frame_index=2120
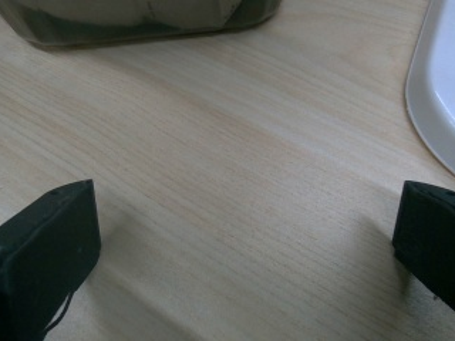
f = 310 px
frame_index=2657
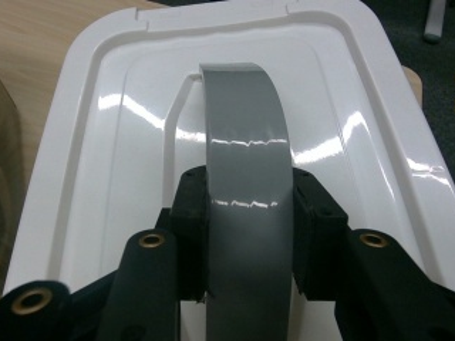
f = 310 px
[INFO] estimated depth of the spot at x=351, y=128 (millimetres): 147
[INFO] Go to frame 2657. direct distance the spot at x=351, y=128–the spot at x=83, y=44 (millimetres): 158
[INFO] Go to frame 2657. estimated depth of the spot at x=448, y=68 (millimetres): 1354
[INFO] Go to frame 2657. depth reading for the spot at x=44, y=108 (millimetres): 303
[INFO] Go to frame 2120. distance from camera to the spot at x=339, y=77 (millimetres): 130
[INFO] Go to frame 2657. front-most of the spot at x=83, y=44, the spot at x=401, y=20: spot at x=83, y=44
